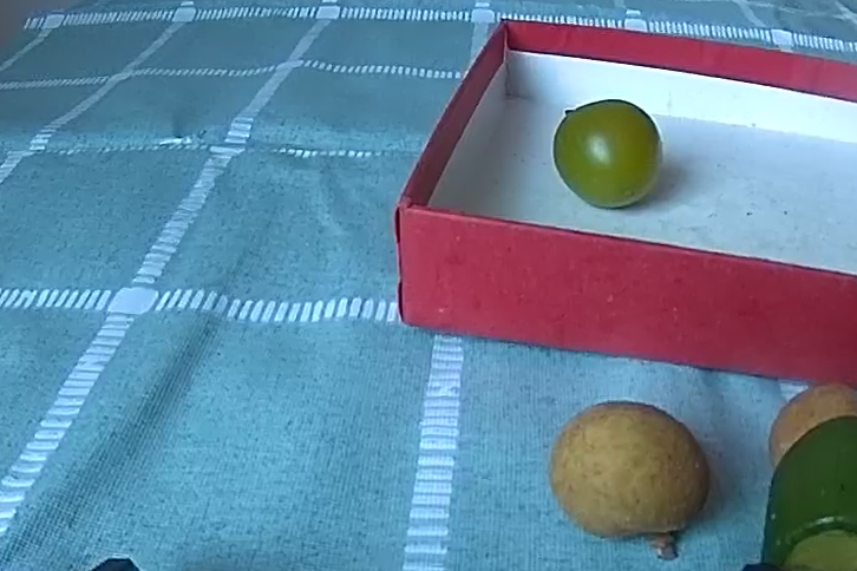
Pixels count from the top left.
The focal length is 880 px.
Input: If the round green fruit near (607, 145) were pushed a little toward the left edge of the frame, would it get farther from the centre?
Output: no
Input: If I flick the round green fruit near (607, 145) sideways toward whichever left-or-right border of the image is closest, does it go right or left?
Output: right
